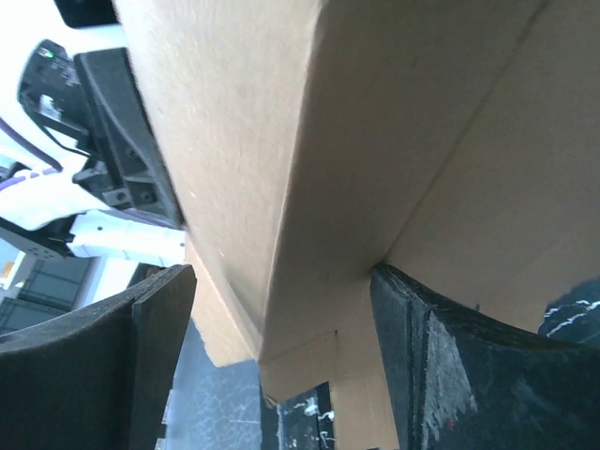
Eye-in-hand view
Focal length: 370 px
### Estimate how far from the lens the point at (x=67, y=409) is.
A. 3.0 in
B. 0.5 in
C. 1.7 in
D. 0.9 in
A.

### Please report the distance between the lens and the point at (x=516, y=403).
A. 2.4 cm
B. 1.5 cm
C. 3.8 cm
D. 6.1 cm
D.

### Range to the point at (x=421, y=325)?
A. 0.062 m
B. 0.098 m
B.

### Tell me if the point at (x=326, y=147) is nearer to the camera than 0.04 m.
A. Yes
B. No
B.

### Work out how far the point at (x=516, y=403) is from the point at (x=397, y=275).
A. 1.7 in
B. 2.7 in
B.

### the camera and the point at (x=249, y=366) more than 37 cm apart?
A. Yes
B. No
A.

